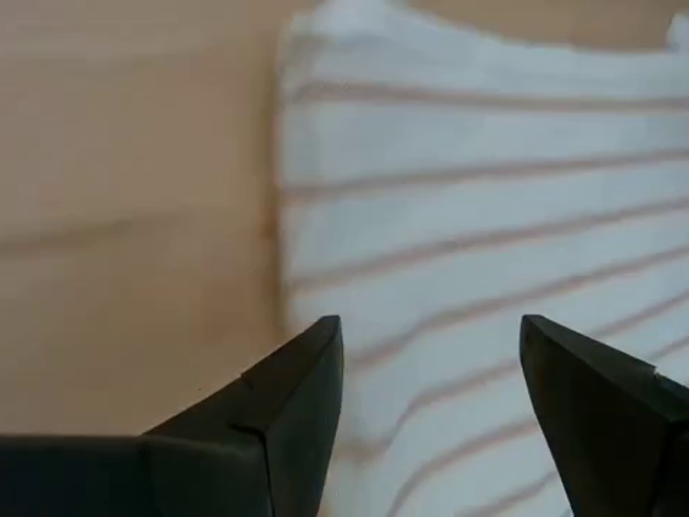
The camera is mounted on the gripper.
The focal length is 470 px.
depth reading for pixel (333, 474) (cm):
18.5
pixel (214, 308) distance from lens (cm):
16.6
farther target (pixel (227, 389), pixel (221, 346)):
pixel (221, 346)
pixel (442, 167)-pixel (161, 121) closer to camera:
pixel (161, 121)
pixel (289, 168) depth (cm):
17.7
